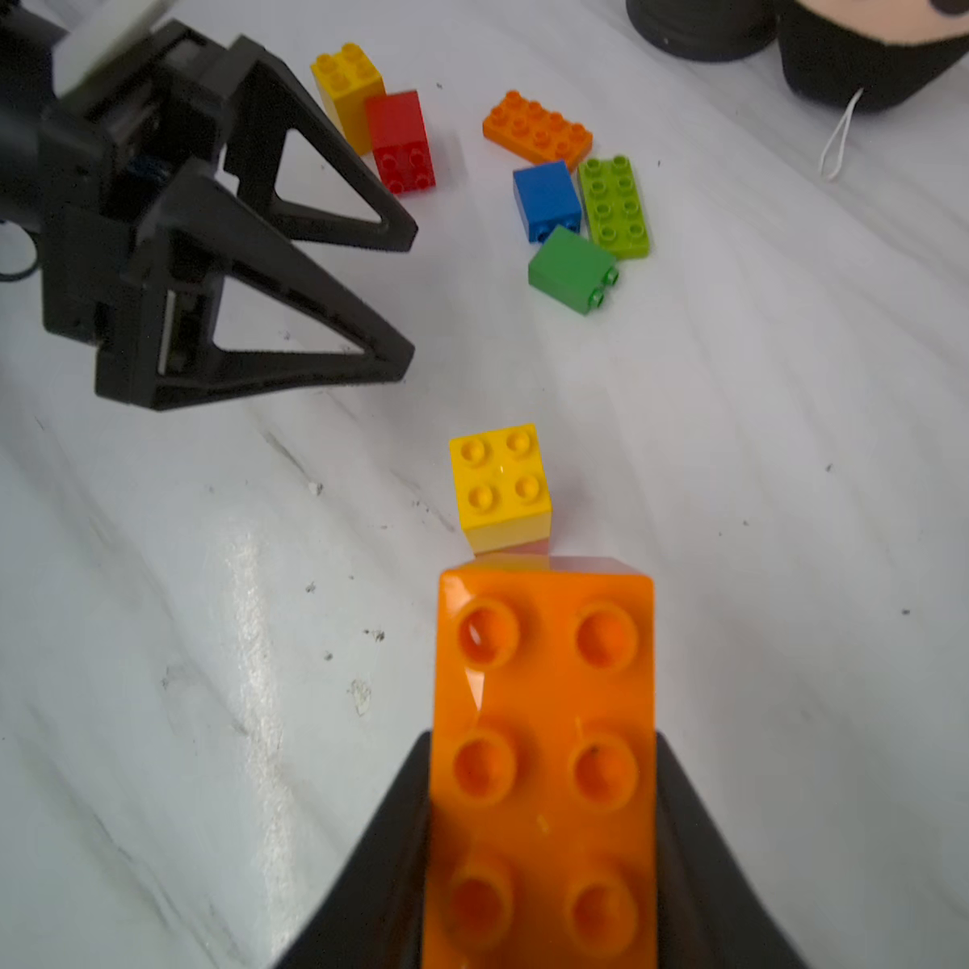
Okay so which is closer to the fingers, the blue brick at <547, 193> or the yellow lego brick at <498, 466>? Answer: The yellow lego brick
